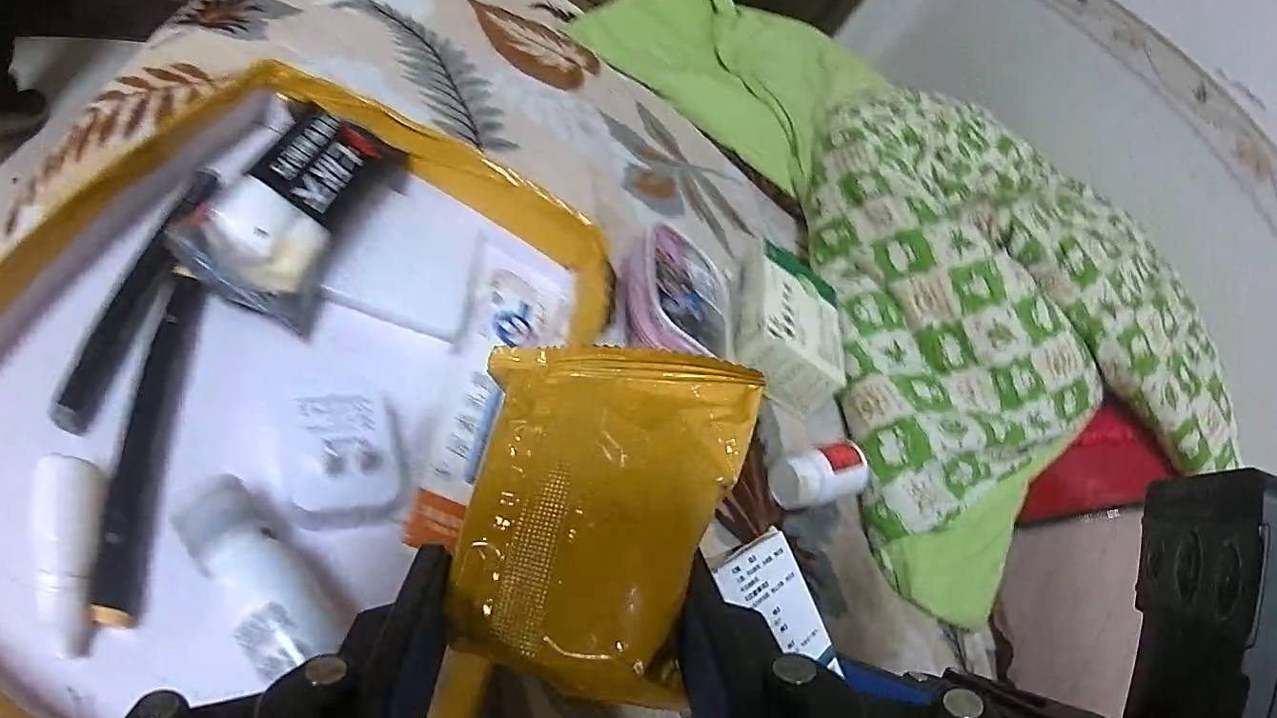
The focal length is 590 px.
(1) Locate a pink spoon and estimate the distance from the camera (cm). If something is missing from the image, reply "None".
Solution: None
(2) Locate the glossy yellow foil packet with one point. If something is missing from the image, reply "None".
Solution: x=603, y=494
